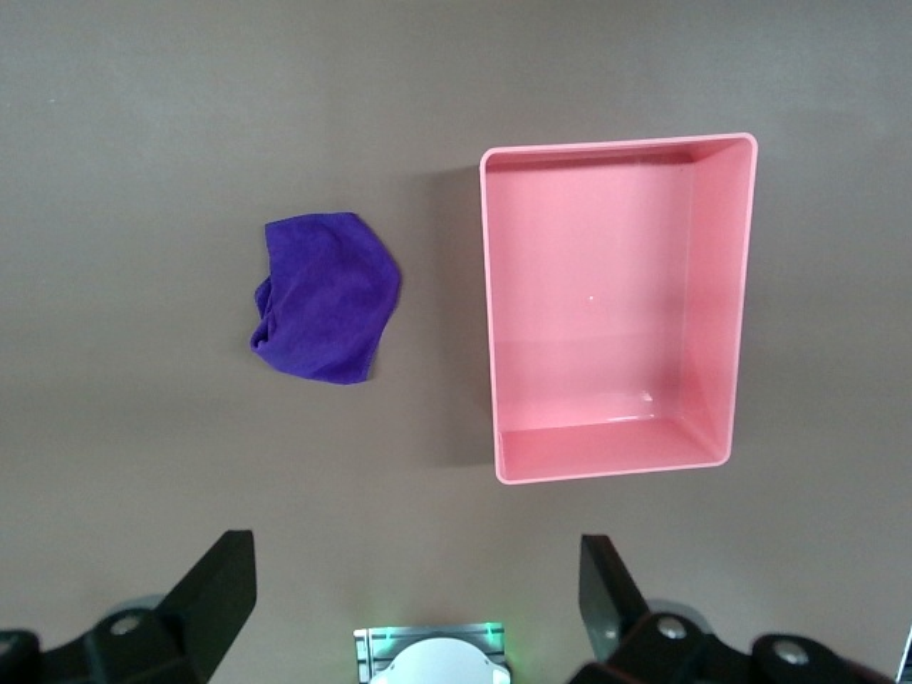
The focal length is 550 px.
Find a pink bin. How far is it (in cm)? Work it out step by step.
Pixel: (616, 241)
Endpoints: (487, 315), (742, 302)
Size in the image = √((742 − 487)² + (315 − 302)²) = 255 px
Real size ≈ 25.0 cm
Depth = focal length × real size ÷ size in the image = 550 × 25.0 ÷ 255 = 53.9 cm
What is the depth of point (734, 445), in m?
0.663
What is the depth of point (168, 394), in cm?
60.8
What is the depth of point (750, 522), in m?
0.697
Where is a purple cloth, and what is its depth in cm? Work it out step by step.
Pixel: (328, 298)
Endpoints: (313, 380), (339, 213)
Size in the image = √((339 − 313)² + (380 − 213)²) = 169 px
Real size ≈ 17.8 cm
Depth = focal length × real size ÷ size in the image = 550 × 17.8 ÷ 169 = 57.9 cm
